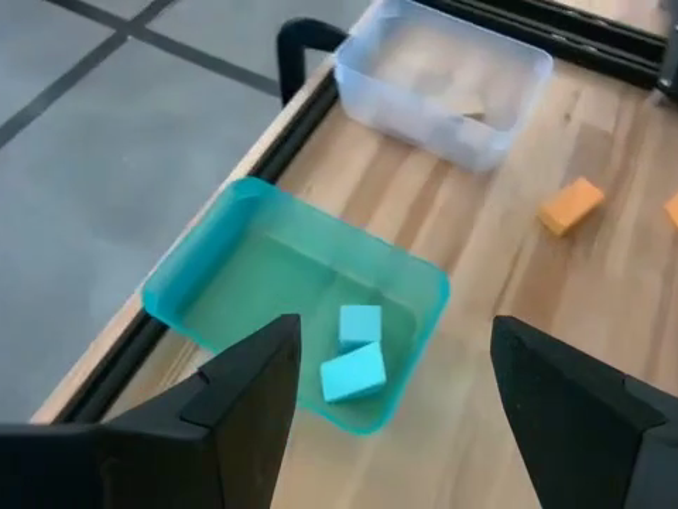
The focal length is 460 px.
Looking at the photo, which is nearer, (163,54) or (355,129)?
(355,129)

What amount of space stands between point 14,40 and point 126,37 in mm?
405

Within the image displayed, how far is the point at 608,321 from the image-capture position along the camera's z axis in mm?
367

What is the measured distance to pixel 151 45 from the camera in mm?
1770

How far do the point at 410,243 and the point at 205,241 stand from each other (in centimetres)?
17.0

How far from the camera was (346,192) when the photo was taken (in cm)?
42.7

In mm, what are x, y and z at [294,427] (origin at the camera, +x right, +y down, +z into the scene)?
(-32, 125, 330)

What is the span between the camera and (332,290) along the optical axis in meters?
0.38

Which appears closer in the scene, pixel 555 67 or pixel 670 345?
pixel 670 345

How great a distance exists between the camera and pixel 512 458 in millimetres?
318

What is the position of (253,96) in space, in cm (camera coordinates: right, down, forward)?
(-30.1, -55.9, 164.8)

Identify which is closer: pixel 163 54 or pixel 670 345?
pixel 670 345

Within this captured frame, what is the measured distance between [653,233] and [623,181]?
0.06 metres

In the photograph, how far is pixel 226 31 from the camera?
1818mm

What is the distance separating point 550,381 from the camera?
0.253 feet

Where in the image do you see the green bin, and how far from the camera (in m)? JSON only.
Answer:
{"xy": [247, 262], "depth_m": 0.391}

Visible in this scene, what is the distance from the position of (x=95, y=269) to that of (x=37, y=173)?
42.7cm

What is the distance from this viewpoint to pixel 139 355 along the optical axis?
34.8 cm
